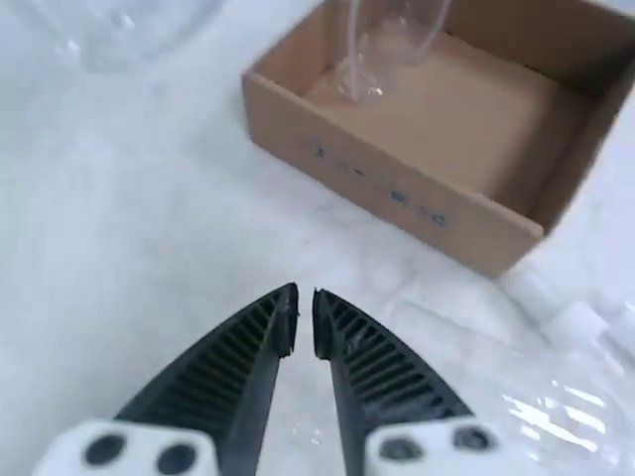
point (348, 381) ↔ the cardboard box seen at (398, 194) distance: 135 mm
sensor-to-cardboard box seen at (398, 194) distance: 214 mm
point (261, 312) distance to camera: 118 mm
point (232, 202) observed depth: 249 mm
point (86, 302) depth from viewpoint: 217 mm
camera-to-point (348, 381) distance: 93 mm
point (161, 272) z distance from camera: 227 mm
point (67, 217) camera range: 240 mm
